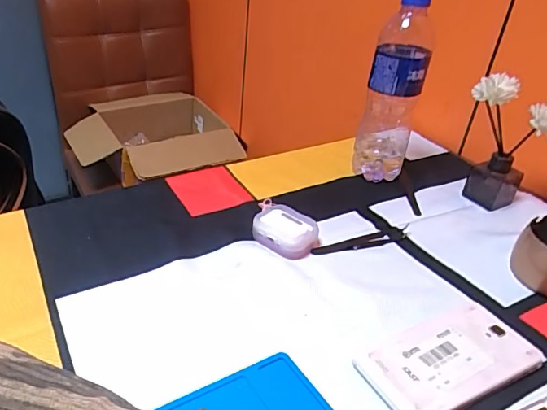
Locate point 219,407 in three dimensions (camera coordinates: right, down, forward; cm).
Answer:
(-4.1, 14.9, 34.6)

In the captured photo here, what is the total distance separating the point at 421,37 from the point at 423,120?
18.4 centimetres

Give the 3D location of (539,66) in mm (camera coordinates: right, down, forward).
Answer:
(354, -187, 692)

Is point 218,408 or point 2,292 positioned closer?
point 218,408

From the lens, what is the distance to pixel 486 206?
24.43 inches

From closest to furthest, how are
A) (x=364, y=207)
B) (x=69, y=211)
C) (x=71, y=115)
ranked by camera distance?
(x=69, y=211)
(x=364, y=207)
(x=71, y=115)

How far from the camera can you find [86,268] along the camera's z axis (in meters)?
0.443

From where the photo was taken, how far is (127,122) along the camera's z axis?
1319 mm

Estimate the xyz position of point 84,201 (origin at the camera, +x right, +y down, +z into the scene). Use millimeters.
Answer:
(-225, -4, 543)

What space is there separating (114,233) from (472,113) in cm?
52.9

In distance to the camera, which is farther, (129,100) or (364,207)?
(129,100)

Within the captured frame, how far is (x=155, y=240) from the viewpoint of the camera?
0.497 metres

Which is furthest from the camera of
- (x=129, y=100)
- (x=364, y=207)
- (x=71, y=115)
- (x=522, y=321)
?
(x=129, y=100)

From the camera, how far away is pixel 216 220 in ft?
1.806

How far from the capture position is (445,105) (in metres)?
0.713

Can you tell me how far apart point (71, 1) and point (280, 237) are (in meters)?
1.036

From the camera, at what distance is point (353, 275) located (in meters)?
0.491

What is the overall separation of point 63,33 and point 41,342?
1.081 m

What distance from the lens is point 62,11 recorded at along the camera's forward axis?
118.9cm

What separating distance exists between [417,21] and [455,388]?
0.393 m

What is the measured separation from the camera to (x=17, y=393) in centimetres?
27.8

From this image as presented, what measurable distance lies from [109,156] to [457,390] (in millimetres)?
901

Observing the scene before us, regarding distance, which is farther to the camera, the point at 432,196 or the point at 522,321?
the point at 432,196
